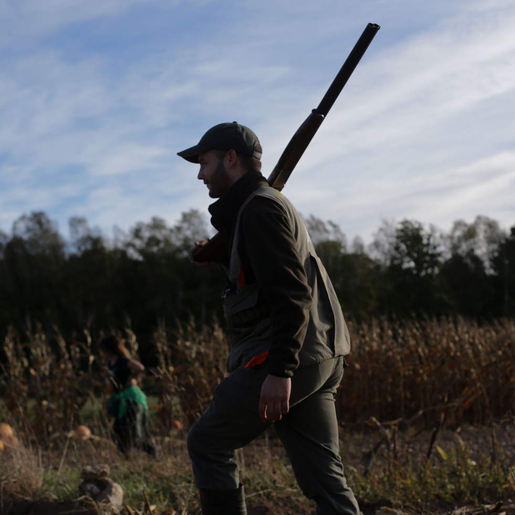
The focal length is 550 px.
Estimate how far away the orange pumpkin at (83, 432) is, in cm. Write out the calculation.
Edge pixels: (74, 432), (91, 432)
Actual size ~ 21.3 cm
Size in the image = 91 - 74 = 17 px
Depth = focal length * actual size / size in the image = 550 * 21.3 / 17 = 689.1 cm
